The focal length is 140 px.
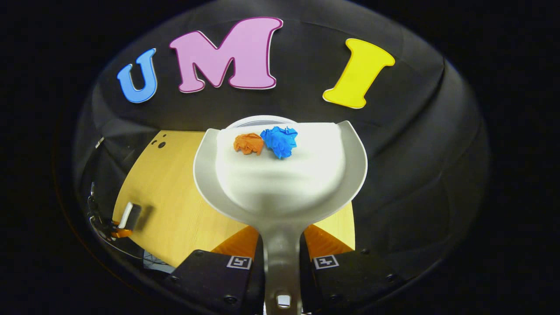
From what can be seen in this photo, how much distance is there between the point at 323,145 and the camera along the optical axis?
0.586ft

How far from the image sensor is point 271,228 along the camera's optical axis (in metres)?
0.116

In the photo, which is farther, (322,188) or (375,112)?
(375,112)

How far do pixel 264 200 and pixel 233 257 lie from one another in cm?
9.5

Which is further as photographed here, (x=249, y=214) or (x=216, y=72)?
(x=216, y=72)

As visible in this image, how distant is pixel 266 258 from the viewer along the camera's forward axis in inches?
3.10

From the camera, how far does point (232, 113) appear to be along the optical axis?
454mm

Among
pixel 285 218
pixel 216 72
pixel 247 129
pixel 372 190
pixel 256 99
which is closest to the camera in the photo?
pixel 285 218

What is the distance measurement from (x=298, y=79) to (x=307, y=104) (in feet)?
0.328

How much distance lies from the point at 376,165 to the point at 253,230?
67.8 cm

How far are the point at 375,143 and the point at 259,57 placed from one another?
1.957ft

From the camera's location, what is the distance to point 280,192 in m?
0.162

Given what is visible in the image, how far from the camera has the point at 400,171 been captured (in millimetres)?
468

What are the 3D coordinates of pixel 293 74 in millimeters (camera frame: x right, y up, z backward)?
(35, 274, -319)

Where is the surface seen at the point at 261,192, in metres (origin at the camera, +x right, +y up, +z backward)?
(-0.023, -0.043, -0.163)

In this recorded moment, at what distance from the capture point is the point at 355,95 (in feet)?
1.113

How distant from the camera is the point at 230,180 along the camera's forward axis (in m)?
0.170
